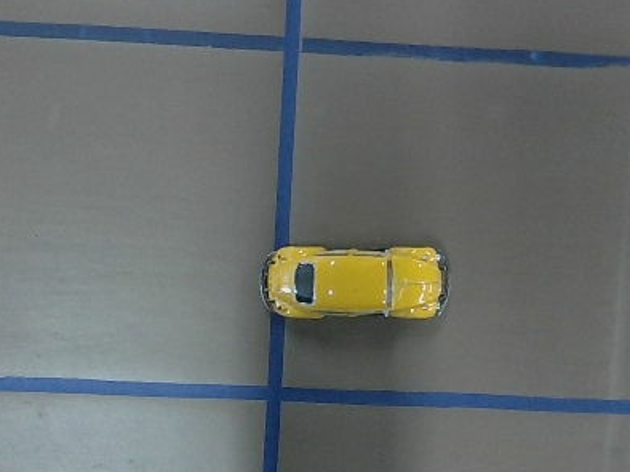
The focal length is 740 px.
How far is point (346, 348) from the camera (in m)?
0.516
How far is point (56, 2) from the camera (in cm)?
49.6
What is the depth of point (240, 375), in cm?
51.4
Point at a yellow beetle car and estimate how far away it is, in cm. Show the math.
Location: (311, 280)
Edge pixels: (261, 283), (446, 283)
Size in the image = 446 − 261 = 185 px
Real size ≈ 12.3 cm
Depth = focal length × real size ÷ size in the image = 740 × 12.3 ÷ 185 = 49.2 cm
